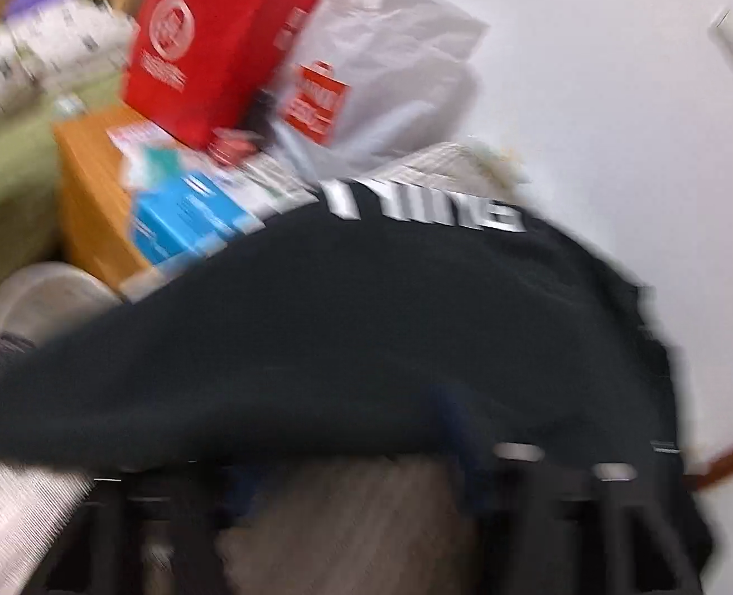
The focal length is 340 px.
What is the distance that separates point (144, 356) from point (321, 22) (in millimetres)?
400

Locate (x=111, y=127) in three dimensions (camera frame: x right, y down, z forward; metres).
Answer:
(-0.349, -0.233, 0.326)

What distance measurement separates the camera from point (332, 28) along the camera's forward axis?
300 mm

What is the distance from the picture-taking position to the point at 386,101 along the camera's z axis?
38.2 cm

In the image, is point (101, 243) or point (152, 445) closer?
point (152, 445)

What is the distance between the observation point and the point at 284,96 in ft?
1.237

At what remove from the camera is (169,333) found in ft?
0.331

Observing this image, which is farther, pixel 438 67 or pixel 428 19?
pixel 438 67

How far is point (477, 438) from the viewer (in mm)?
85

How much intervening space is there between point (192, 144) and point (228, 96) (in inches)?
3.20

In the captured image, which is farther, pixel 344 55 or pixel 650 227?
pixel 650 227

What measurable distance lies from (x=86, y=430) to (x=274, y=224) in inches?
4.70

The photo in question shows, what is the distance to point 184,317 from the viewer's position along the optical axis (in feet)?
0.352

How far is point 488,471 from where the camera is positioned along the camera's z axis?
2.86 inches

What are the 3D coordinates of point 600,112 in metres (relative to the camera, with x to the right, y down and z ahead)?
(0.322, -0.252, 0.334)

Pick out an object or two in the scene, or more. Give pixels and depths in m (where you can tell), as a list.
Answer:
- blue box [182, 224]: 0.257 m
- red paper bag [198, 45]: 0.288 m
- sweatshirt [343, 334]
- wooden nightstand [88, 190]: 0.272 m

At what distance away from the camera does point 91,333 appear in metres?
0.085

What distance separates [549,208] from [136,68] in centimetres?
62.6
